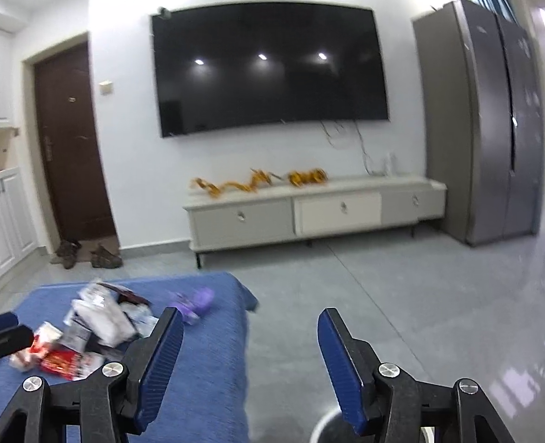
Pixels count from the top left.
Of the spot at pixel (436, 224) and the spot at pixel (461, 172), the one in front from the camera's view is the spot at pixel (461, 172).
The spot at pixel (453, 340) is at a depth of 3.1 ft.
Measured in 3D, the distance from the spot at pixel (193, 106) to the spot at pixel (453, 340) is 6.2 ft.
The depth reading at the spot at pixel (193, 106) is 5.5 ft.
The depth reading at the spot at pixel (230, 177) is 6.3 ft.
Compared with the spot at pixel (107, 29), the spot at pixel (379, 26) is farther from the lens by 0.9 ft.
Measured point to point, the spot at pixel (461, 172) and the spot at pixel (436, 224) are 1.7 ft apart.
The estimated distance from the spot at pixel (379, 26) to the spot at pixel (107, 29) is 6.6 ft.
